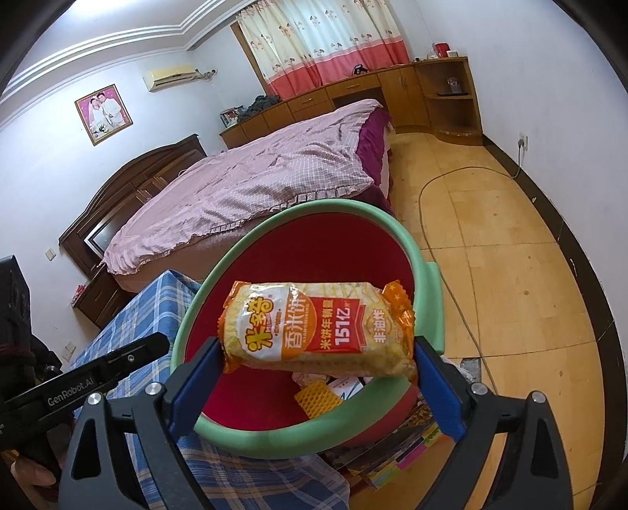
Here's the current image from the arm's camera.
By my estimate, point column 147, row 194 is 190.5 centimeters from the camera.
As the crow flies, point column 323, row 318 to point column 265, row 332 is 2.5 centimeters.
Between point column 296, row 380 and point column 265, row 332, the one closer to the camera is point column 265, row 332.
